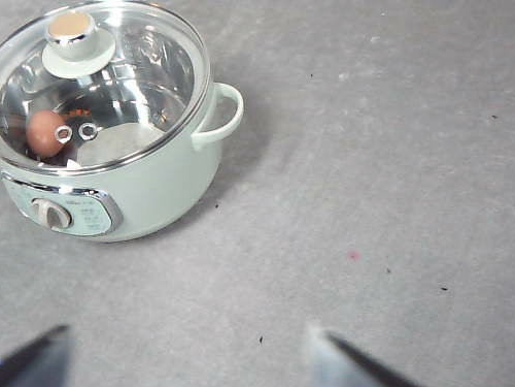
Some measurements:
hmm, the egg at <44, 133>... left of my hand or right? Tell me briefly.

Left!

Relative to the gripper, is the pot at <140, 197> on the left?

Yes.

Quick check: fingertips to the pot at <140, 197>, along the approach axis, how far (centimeters)? No need to be exact. Tell me briefly.

About 32 centimeters along the axis.

How far in front of the end effector tip, along its axis, is the egg at <44, 133> (centimeters)? No need to be exact. Tell me briefly.

It's 40 centimeters.

